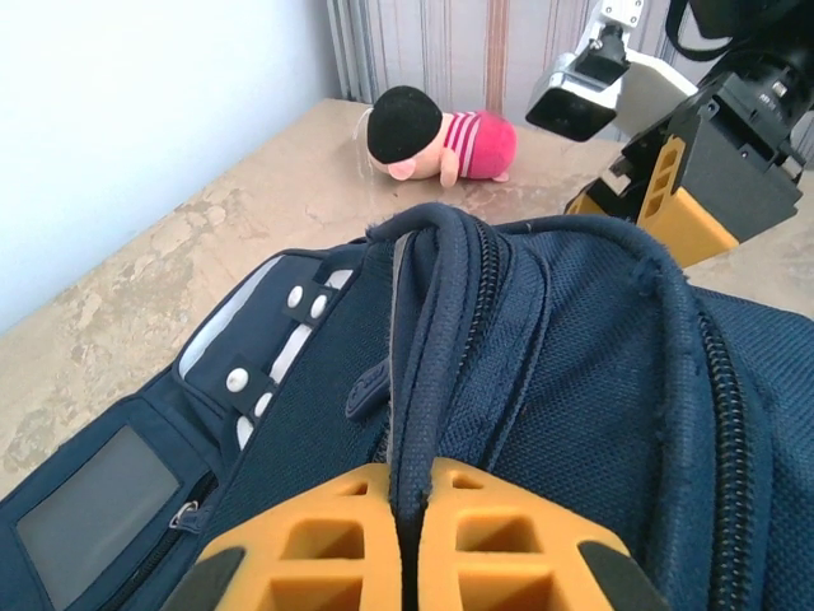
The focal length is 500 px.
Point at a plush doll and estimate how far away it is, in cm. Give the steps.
Pixel: (416, 140)
Edge pixels: (368, 121), (507, 167)
Apparent span = sqrt((507 - 368)^2 + (167 - 121)^2) = 146 px
Real span: about 17.3 cm
Depth = focal length * real span / apparent span = 500 * 17.3 / 146 = 59.2 cm
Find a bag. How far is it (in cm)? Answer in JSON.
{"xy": [547, 353], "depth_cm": 11.7}
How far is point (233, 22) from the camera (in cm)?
67.4
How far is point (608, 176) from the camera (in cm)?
30.7
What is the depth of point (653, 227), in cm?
21.6
